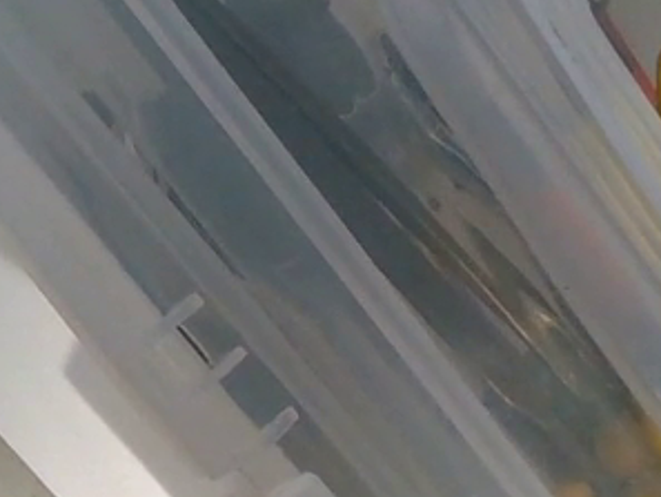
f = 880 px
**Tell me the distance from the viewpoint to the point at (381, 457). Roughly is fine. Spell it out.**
Eleven centimetres.

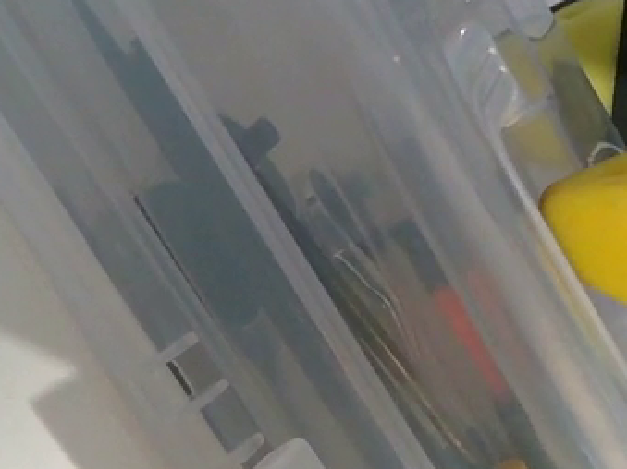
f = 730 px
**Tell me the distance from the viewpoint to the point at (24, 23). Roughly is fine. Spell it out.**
Twelve centimetres.

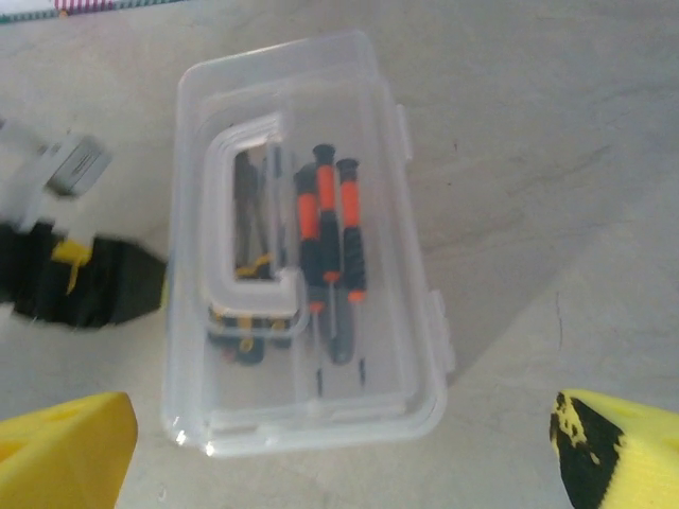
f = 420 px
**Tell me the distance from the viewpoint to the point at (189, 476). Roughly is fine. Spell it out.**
Thirty-two centimetres.

